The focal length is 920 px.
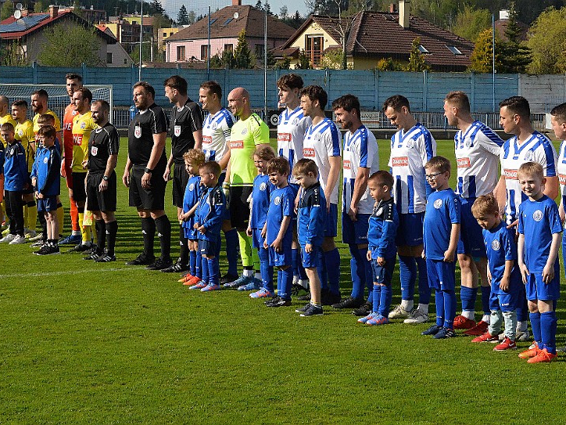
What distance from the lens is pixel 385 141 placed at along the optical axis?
37.4m

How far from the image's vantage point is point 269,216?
8485 mm

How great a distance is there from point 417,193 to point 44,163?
5615 mm

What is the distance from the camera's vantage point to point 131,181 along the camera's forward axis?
34.5 feet

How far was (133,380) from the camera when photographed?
6087 millimetres

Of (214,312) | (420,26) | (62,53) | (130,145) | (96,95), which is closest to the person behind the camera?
(214,312)

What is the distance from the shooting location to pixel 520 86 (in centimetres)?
4875

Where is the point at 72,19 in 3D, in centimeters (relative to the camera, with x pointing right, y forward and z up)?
(-1735, 7713, 1592)

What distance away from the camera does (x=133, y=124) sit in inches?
407

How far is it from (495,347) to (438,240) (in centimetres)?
93

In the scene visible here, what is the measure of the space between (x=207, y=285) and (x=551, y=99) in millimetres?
43261

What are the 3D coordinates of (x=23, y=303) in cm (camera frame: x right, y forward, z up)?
(-240, 867, -84)

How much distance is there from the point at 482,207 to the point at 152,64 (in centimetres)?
6923

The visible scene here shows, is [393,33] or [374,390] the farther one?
[393,33]

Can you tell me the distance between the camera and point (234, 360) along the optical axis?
657 cm

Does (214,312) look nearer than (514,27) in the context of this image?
Yes

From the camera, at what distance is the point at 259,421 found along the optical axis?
523cm

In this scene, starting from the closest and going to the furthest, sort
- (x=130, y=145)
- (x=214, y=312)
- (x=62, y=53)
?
(x=214, y=312) < (x=130, y=145) < (x=62, y=53)

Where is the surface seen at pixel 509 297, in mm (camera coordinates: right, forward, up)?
(1675, 6770, -631)

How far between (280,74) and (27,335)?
38.6m

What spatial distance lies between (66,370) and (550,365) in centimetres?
333

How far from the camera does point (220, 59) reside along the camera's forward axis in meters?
62.0

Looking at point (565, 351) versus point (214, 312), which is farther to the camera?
point (214, 312)
